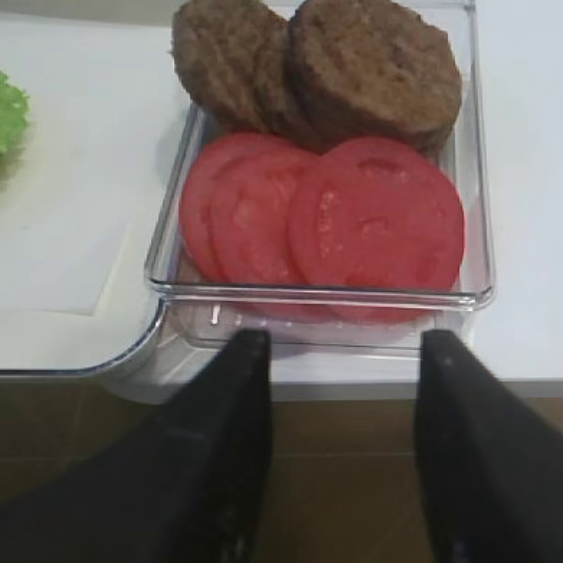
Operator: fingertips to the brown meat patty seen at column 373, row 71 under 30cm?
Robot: yes
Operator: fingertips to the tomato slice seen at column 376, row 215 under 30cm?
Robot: yes
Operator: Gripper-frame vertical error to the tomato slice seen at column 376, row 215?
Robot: down: 3.4cm
